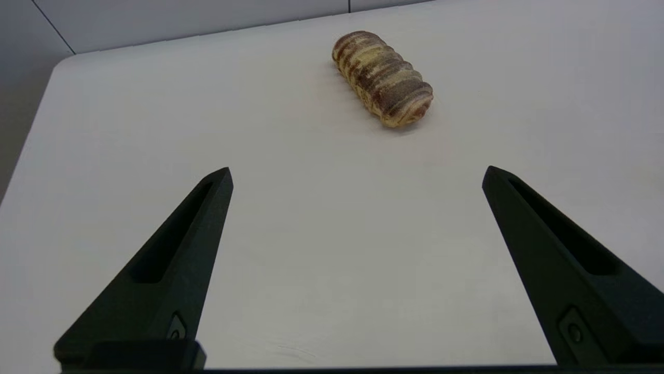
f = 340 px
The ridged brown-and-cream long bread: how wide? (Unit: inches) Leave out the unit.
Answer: 2.5
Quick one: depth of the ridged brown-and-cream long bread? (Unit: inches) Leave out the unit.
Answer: 14.1
